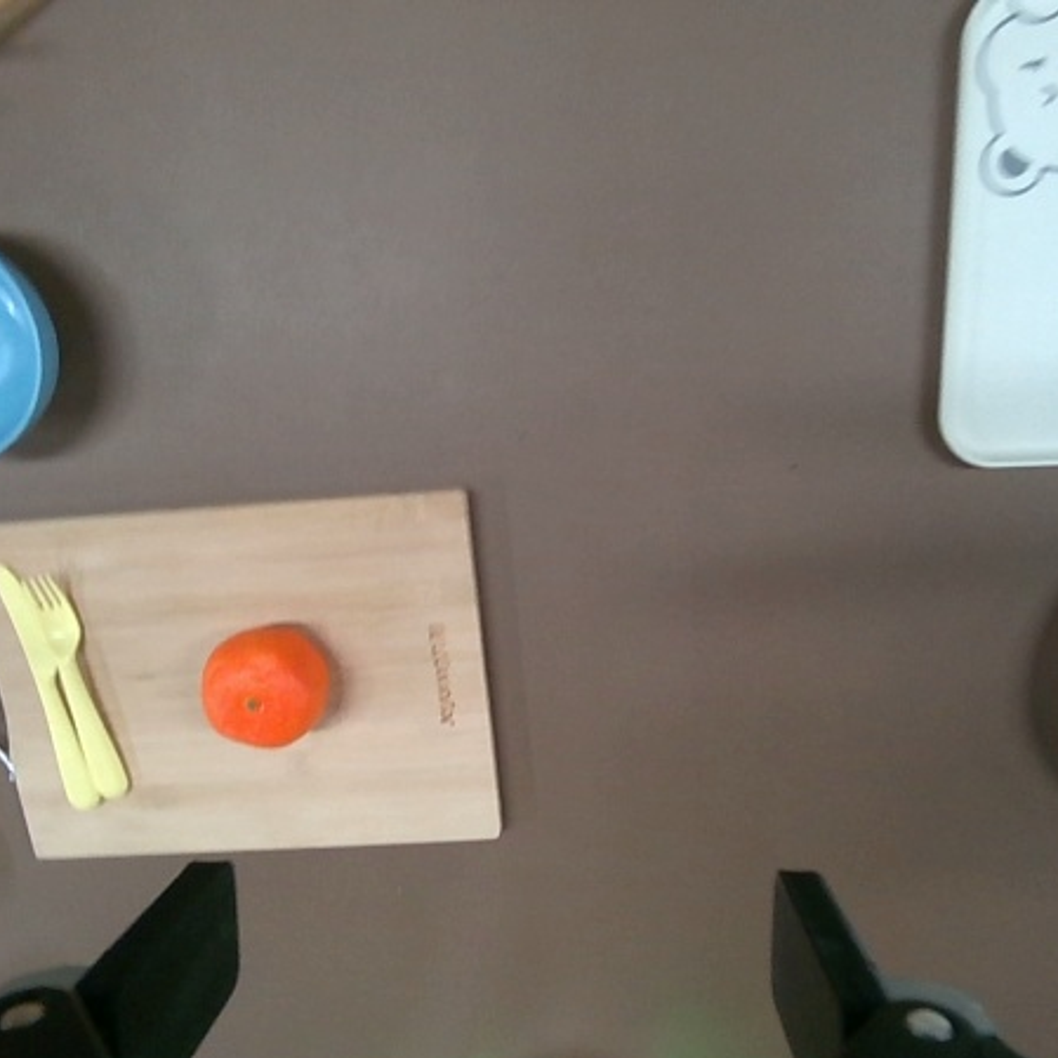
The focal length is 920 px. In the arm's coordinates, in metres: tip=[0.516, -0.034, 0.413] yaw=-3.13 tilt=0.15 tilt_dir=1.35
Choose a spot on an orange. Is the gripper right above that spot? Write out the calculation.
Orange: pixel (265, 682)
Where the gripper would land: (569, 519)
Gap right in the image ≈ -0.178 m
Gap up in the image ≈ -0.082 m
Image right, in the arm's axes = (cos(yaw), sin(yaw)) = (cos(-3.13), sin(-3.13)) = (-1.000, -0.012)
Image up, in the arm's axes = (-sin(yaw), cos(yaw)) = (0.012, -1.000)
Move = gap right × image right + gap up × image up = -0.178 × (-1.000, -0.012) + (-0.082) × (0.012, -1.000) = (0.177, 0.084) m
Target = tip + move = (0.516, -0.034) + (0.177, 0.084) = (0.693, 0.050) m
Distance to move = √(0.177² + 0.084²) = 0.196 m
Lined up (within 0.02 m)? 0.196 ≥ 0.02, so no
